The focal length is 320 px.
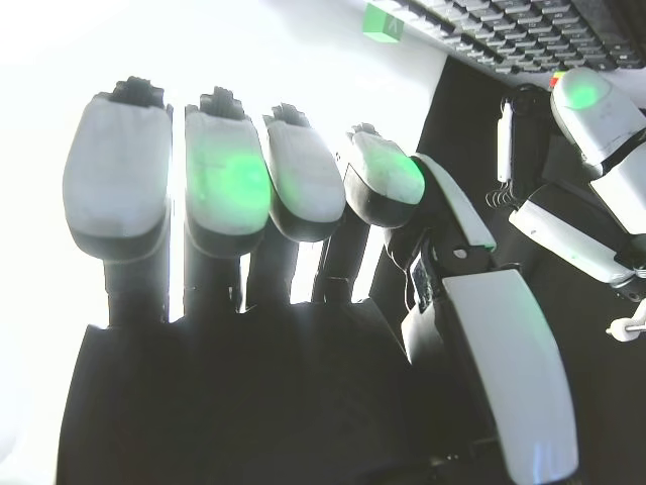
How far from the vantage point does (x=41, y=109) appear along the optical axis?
0.986 feet

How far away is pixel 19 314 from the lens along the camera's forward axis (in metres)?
0.354

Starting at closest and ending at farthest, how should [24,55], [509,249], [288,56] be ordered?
1. [24,55]
2. [288,56]
3. [509,249]

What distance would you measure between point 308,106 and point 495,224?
44.9cm

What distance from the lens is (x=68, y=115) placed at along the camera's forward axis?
31.3 cm

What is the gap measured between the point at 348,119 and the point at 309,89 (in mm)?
74

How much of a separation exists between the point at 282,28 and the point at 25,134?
298 mm

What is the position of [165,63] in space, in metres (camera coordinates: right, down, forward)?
(-0.173, -0.214, 0.337)

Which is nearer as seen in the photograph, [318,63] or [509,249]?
[318,63]

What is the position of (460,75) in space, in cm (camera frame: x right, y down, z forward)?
(22.1, -30.1, 51.0)

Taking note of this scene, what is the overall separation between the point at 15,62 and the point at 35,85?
0.075 ft

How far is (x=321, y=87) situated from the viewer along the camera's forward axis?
1.401ft

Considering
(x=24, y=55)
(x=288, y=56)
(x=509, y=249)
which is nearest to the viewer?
(x=24, y=55)

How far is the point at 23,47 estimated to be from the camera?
0.274 meters

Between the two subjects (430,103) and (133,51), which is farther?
(430,103)

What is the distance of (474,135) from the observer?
0.565 metres

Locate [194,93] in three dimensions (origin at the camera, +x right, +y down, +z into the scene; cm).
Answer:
(-14.9, -19.1, 36.1)

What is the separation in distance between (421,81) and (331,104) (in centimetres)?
16.0

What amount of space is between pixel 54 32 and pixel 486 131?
622mm

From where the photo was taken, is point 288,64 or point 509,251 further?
point 509,251

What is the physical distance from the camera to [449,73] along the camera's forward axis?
1.645 ft

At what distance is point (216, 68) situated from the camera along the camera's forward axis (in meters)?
0.361

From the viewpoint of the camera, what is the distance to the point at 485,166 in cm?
60.4
